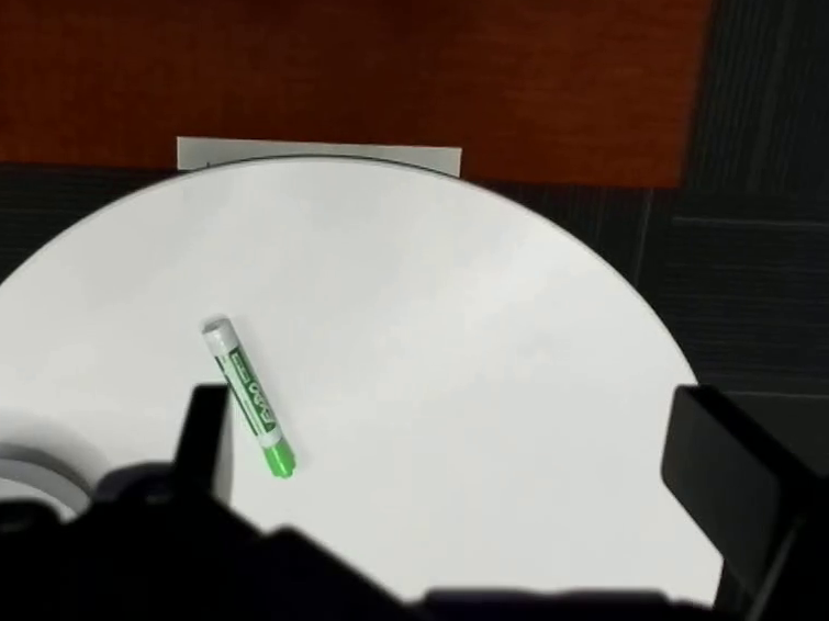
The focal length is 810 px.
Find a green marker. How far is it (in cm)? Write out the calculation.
Pixel: (223, 341)
Endpoints: (211, 319), (289, 475)
Apparent span = sqrt((289 - 211)**2 + (475 - 319)**2) = 174 px
True span ~ 12.6 cm
Distance = focal length * true span / apparent span = 810 * 12.6 / 174 = 58.7 cm
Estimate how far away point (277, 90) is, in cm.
120.6
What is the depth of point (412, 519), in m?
0.593
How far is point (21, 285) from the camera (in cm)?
52.0
